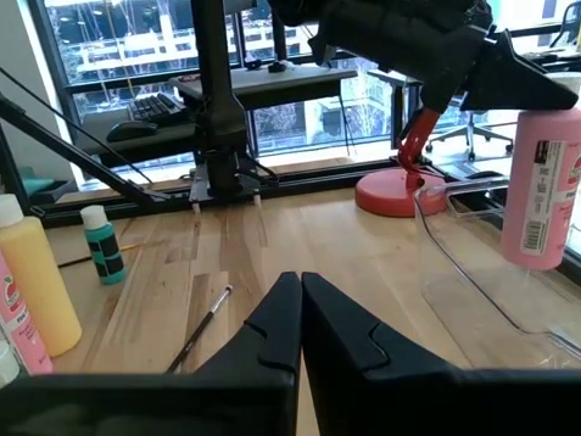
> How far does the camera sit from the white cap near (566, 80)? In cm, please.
31 centimetres
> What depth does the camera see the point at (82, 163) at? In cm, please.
65 centimetres
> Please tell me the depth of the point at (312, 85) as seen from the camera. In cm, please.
114 centimetres
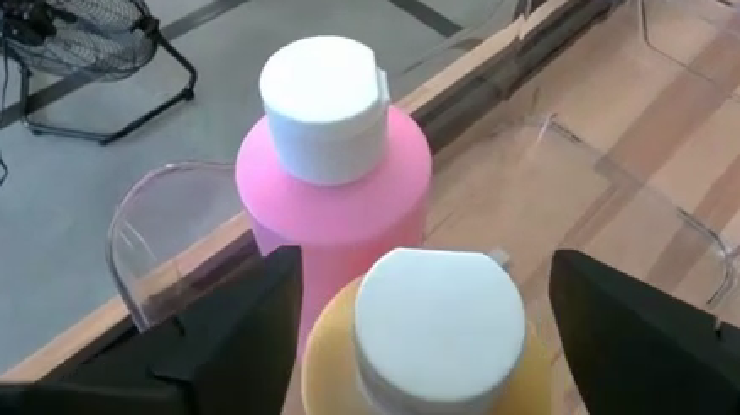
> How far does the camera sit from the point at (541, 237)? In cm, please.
28 centimetres
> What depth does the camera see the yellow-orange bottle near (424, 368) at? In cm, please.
8 centimetres
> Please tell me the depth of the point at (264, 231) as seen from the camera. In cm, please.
13 centimetres
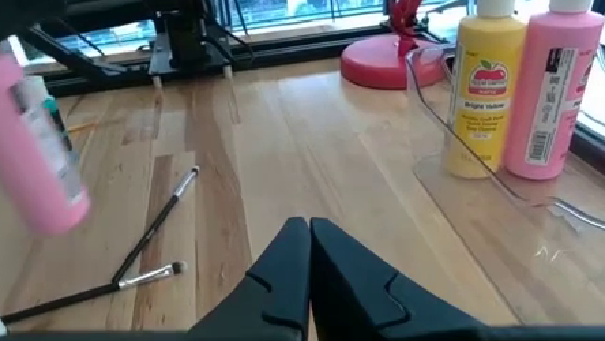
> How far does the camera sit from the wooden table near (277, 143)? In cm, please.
49 centimetres
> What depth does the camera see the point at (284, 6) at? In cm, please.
340 centimetres
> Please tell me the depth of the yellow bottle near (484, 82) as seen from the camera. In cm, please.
36 centimetres
